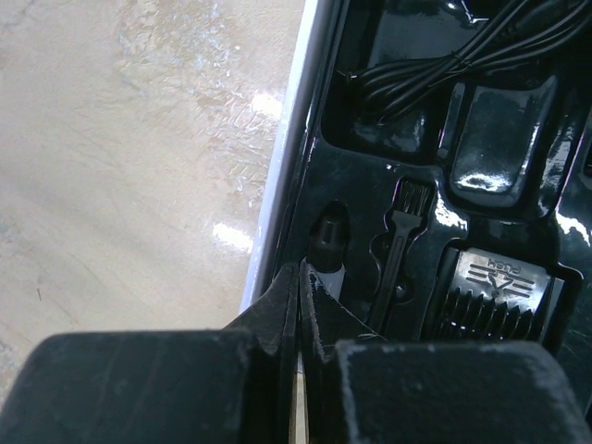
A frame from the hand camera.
[request] distance from camera to point (382, 71)? (in centimeters)
[reply] ~16.9 cm
[request] distance from camera to the small black-capped cylinder @ (328, 239)? (in centimeters)
[reply] ~16.3 cm
[request] From where this photo was taken, how far away is the glossy black moulded tray @ (365, 185)? (in centimeters)
[reply] ~15.8 cm
[request] Judging from the image, how far is point (470, 156) from point (323, 53)? (in centimeters)
[reply] ~8.4 cm
[request] Depth-wise, point (323, 53) or point (351, 380): which comes first?
[reply] point (351, 380)
[request] quick q: point (470, 156) under 30 cm from the cam? Write 1 for yes and 0 for no.
[reply] 1
[request] Check: point (384, 231) nearer than 8 cm to camera? Write 1 for yes and 0 for no.
[reply] 0
